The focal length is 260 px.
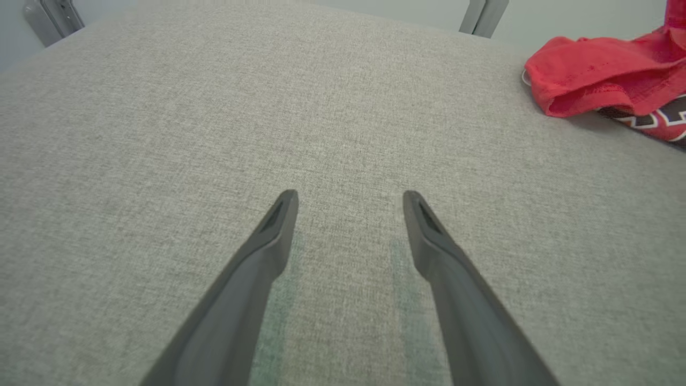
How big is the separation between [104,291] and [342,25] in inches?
11.26

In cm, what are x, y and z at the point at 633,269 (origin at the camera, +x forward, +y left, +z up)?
(13.0, -15.2, -4.7)

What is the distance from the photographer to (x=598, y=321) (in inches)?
4.48

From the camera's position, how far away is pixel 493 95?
0.212 meters

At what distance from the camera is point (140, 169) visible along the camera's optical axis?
0.135m

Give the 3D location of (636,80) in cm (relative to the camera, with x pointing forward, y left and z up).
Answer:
(17.4, -20.5, 7.1)

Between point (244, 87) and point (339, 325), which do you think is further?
point (244, 87)

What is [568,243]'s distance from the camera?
0.444ft

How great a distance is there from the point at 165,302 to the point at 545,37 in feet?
2.572

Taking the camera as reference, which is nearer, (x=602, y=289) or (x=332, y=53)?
(x=602, y=289)

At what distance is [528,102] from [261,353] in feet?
0.822

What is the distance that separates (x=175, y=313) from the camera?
9.9 cm

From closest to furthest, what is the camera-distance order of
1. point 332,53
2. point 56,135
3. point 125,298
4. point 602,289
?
point 125,298, point 602,289, point 56,135, point 332,53

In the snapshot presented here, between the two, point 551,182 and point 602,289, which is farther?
point 551,182

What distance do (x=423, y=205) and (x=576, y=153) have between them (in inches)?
6.26

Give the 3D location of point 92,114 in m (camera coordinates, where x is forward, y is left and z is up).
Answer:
(0.156, 0.160, 0.041)

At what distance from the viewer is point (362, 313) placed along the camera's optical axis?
107 mm

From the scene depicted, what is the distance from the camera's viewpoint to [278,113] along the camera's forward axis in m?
0.169

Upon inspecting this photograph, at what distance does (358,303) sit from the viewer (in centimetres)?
10.9

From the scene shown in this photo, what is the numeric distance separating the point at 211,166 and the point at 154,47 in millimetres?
153

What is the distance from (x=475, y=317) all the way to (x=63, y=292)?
0.496 feet

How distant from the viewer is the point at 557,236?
0.137 meters

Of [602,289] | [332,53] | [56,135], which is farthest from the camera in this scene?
[332,53]
